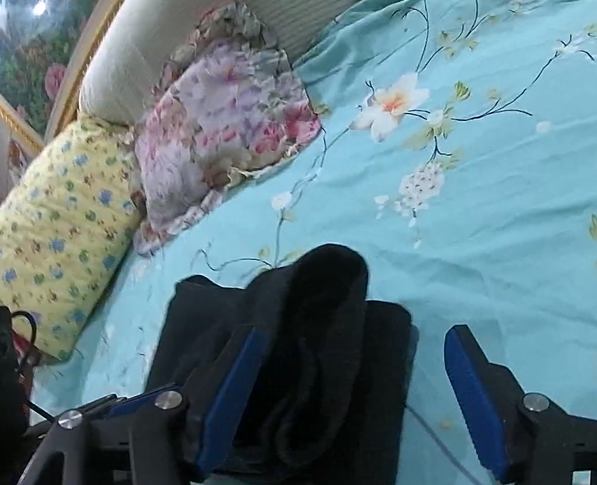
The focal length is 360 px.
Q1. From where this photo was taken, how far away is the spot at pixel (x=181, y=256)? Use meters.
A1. The depth is 0.552 m.

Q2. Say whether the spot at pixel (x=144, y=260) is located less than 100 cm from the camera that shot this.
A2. Yes.

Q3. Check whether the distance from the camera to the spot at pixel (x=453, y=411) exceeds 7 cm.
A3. Yes.

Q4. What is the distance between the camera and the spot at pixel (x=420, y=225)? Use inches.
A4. About 9.6 in.

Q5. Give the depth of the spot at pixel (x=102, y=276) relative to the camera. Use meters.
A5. About 0.691 m from the camera.

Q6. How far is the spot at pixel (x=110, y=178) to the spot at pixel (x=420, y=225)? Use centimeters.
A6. Best guess: 70.7 cm.

